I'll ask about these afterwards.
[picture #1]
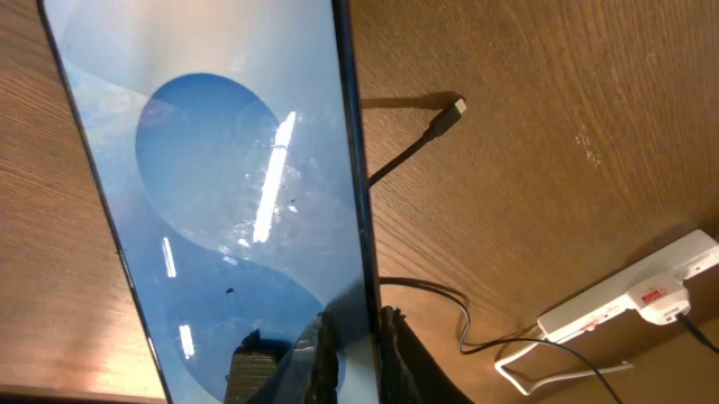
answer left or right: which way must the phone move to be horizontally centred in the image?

Right.

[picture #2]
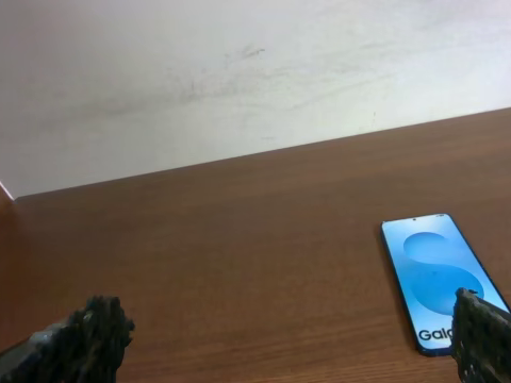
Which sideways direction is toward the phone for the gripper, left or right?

Right.

